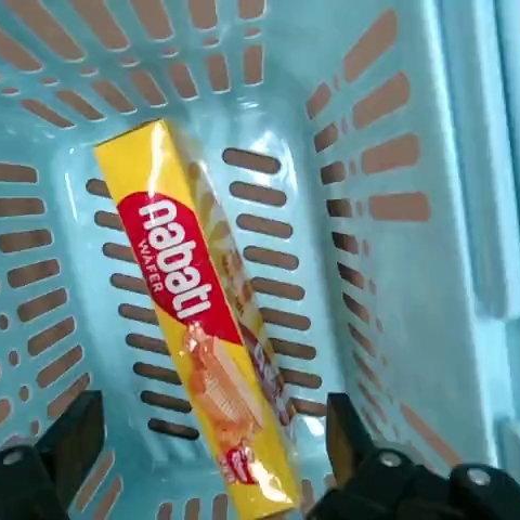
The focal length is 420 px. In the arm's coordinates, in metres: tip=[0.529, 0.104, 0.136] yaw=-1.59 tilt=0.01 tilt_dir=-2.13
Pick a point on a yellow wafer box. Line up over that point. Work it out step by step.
Yellow wafer box: at (193, 359)
Spot straight below the gripper: (221, 361)
Gap right in the picture ≈ -0.013 m
Gap up in the picture ≈ 0.001 m
Picture right, in the arm's axes = (cos(yaw), sin(yaw)) = (cos(-1.59), sin(-1.59)) = (-0.019, -1.000)
Picture up, in the arm's axes = (-sin(yaw), cos(yaw)) = (1.000, -0.019)
Move = gap right · picture right + gap up · picture up = -0.013 · (-0.019, -1.000) + 0.001 · (1.000, -0.019) = (0.001, 0.013) m
Target = tip + move = (0.529, 0.104) + (0.001, 0.013) = (0.530, 0.117) m
Length of the move = √(0.001² + 0.013²) = 0.013 m
Lined up already (within 0.02 m)? 0.013 < 0.02, so yes
